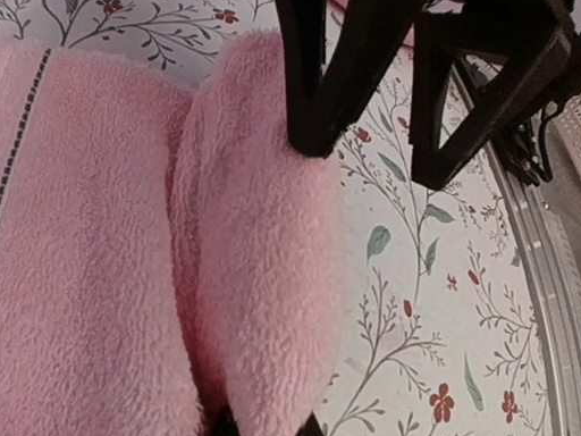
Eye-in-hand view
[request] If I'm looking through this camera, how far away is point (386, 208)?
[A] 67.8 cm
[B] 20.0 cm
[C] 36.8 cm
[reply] [B] 20.0 cm
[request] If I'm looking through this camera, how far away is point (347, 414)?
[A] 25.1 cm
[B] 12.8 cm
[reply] [B] 12.8 cm
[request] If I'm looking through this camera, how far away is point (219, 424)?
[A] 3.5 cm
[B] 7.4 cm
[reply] [B] 7.4 cm
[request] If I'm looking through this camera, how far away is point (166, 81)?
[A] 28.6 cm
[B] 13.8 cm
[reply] [B] 13.8 cm
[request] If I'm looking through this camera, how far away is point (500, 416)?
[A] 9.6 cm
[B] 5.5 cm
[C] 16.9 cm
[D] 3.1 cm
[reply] [C] 16.9 cm
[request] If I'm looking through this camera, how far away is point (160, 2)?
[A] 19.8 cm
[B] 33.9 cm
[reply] [A] 19.8 cm
